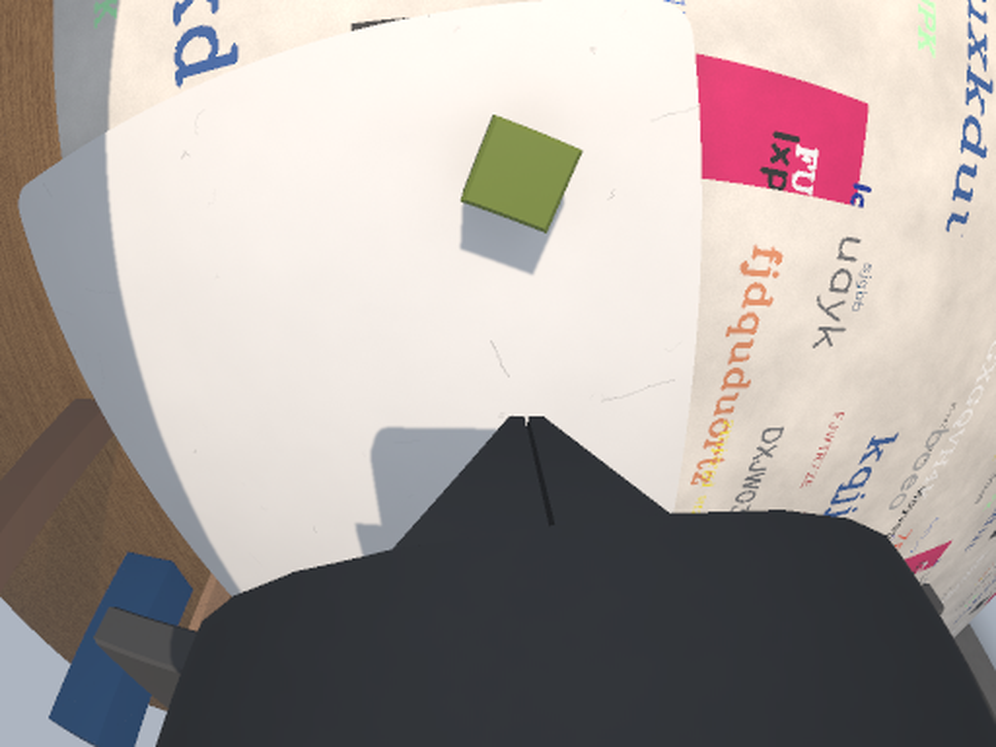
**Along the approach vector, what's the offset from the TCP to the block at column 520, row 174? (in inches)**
1.6 inches

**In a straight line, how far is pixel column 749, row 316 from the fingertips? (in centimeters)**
11.7 centimeters

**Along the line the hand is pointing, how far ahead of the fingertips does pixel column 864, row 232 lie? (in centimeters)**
6.9 centimeters

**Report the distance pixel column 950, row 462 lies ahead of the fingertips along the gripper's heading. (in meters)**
0.073 meters

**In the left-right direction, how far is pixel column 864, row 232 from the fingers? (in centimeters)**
right by 14.5 centimeters

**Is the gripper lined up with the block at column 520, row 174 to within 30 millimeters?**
no

